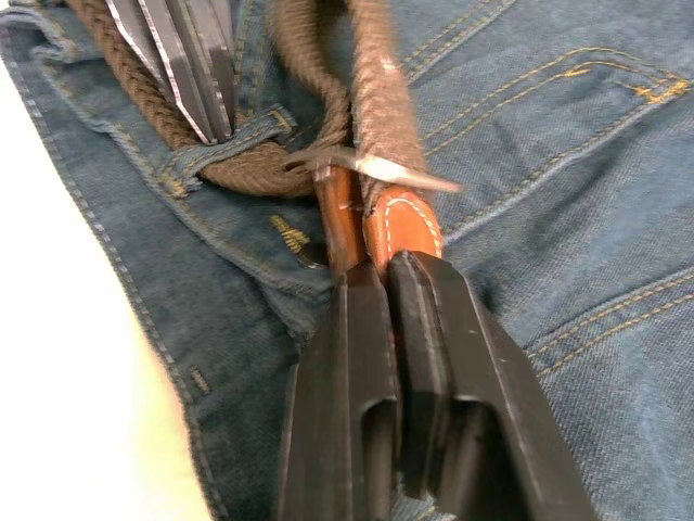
Input: Tell which is farther away: the spot at (415, 485) or the buckle prong at (381, 169).
Output: That's the buckle prong at (381, 169).
Input: For this image, determine the depth of the spot at (136, 287).
Output: The spot at (136, 287) sits about 0.134 m away.
Input: How far does the spot at (90, 97) lie from the point of view of this shot?
Output: Close to 0.159 m.
Input: Estimate depth: the spot at (470, 197).
Output: Its depth is about 0.137 m.
